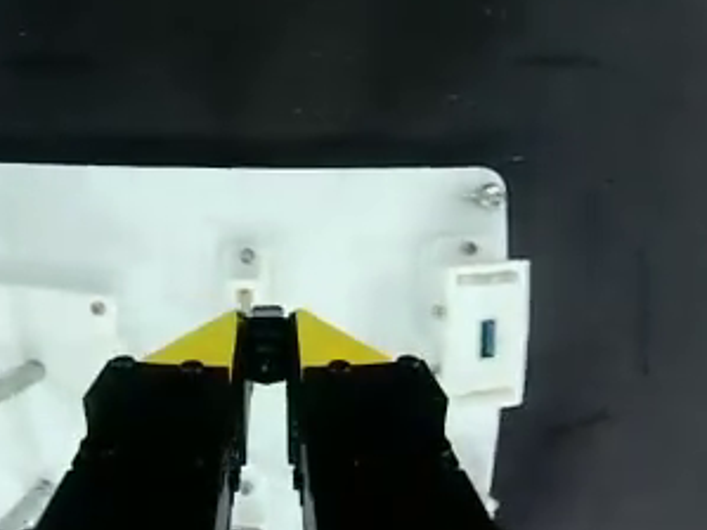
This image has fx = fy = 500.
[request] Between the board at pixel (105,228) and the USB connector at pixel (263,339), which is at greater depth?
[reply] Ranking the board at pixel (105,228) and the USB connector at pixel (263,339) by depth, the farther comes out as the board.
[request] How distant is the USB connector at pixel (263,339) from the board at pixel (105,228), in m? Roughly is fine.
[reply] Going straight from the board at pixel (105,228) to the USB connector at pixel (263,339) covers 0.09 m.
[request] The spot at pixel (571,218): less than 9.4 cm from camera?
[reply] no
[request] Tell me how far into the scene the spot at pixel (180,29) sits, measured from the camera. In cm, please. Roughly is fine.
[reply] From where the picture was taken, the spot at pixel (180,29) is about 16 cm away.
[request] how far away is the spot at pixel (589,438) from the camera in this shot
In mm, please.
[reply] The camera is separated from the spot at pixel (589,438) by 197 mm.
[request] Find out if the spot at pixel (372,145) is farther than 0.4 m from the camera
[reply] no
